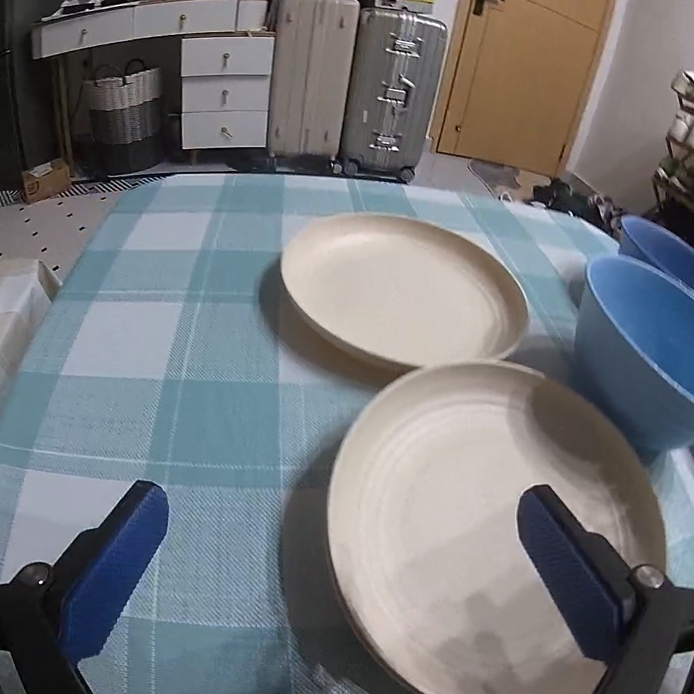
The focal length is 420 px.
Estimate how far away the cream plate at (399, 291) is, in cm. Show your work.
Actual span ≈ 21.6 cm
Edge pixels: (282, 260), (528, 326)
Apparent span = √((528 − 282)² + (326 − 260)²) = 255 px
Distance = focal length × actual span / apparent span = 420 × 21.6 / 255 = 35.6 cm
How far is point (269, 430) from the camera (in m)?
0.248
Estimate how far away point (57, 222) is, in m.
1.460
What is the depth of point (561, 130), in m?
2.570
